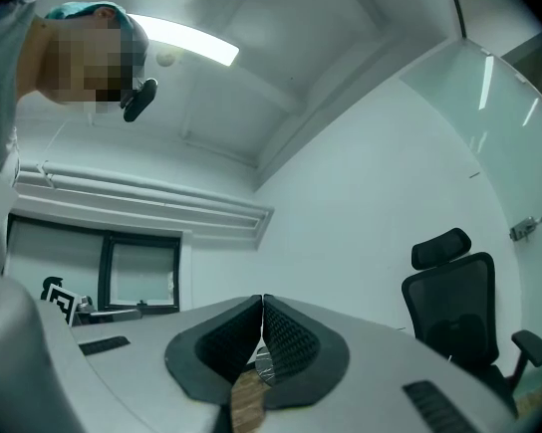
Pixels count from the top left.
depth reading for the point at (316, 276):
1.33 m
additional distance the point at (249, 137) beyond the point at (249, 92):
0.65 m
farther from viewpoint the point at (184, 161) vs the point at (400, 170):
the point at (184, 161)
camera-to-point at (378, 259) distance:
0.94 m
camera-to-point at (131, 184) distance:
1.02 m
